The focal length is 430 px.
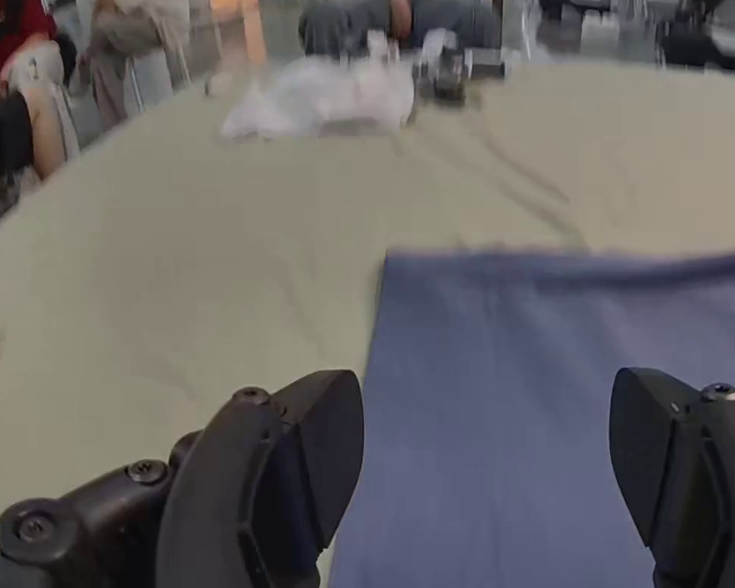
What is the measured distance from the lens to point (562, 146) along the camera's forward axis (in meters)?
0.54

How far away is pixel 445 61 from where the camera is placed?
2.188 feet

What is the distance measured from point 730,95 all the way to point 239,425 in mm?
1078

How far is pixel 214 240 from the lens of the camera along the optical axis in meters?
0.49

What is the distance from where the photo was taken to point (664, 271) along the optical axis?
34.1 centimetres

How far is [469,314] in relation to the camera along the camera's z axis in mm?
361

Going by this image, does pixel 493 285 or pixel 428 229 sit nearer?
pixel 493 285

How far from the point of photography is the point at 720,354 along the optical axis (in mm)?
271

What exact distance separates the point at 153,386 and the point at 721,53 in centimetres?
291.5

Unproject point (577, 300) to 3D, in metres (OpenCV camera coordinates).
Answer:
(0.182, 0.012, 0.347)

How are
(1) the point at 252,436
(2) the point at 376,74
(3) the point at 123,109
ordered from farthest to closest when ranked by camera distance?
(3) the point at 123,109 > (2) the point at 376,74 > (1) the point at 252,436

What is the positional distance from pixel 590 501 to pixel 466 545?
82 mm

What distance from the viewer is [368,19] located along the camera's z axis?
105.3 centimetres

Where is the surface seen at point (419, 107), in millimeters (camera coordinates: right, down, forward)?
(82, -324, 692)

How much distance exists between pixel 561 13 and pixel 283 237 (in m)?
3.95

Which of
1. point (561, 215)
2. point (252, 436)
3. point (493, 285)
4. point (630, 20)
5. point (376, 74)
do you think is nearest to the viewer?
point (252, 436)

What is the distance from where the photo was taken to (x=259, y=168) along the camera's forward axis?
603mm

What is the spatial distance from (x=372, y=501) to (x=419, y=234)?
0.27 metres

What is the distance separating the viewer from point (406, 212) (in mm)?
476

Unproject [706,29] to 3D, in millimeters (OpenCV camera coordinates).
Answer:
(2021, -1548, 1633)

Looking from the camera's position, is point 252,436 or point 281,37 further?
point 281,37

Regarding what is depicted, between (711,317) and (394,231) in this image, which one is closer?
(711,317)

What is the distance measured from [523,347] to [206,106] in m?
0.85
